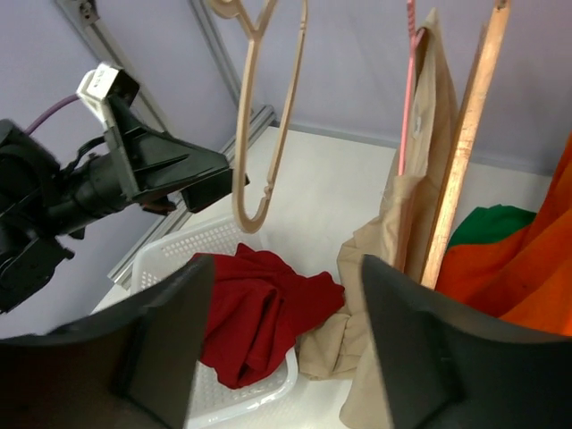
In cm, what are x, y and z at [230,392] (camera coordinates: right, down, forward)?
(-9.8, 28.6, 57.0)

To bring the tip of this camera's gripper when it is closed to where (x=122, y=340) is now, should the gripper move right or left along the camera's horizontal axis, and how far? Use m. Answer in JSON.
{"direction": "left", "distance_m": 0.032}

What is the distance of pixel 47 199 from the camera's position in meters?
0.330

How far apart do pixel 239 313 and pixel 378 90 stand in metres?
0.541

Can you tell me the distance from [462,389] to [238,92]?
3.273 feet

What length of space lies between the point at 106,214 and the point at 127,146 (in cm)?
8.9

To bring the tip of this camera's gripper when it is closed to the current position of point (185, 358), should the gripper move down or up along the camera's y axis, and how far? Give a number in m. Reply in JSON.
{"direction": "down", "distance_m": 0.025}

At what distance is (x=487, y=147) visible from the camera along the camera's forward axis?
2.352 feet

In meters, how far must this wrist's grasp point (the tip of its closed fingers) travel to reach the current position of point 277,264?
0.425

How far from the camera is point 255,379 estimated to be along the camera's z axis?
528 millimetres

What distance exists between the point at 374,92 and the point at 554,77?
32.0cm

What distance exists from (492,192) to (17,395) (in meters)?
0.764

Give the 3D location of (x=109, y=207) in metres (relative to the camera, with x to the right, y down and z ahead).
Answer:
(-0.182, -0.011, 0.352)

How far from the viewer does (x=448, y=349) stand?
6.8 centimetres

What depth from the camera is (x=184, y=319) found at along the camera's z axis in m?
0.109

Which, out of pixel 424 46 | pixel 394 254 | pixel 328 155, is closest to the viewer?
pixel 394 254

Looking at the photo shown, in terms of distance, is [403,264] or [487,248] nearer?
[403,264]

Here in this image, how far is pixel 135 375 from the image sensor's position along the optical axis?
2.94 inches

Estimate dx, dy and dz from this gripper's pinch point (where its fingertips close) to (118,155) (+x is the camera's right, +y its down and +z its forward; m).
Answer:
(-0.149, -0.075, 0.157)

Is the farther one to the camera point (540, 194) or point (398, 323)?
point (540, 194)

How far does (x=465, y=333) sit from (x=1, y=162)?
1.206 ft

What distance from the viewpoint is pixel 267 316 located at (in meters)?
0.504

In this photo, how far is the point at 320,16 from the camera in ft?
2.224

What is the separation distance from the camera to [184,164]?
313 mm

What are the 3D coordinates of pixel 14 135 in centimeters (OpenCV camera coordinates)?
(-23.5, -7.1, 29.6)

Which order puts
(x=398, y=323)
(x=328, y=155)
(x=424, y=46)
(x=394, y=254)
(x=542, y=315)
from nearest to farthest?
(x=398, y=323)
(x=542, y=315)
(x=394, y=254)
(x=424, y=46)
(x=328, y=155)

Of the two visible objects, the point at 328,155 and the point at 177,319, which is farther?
the point at 328,155
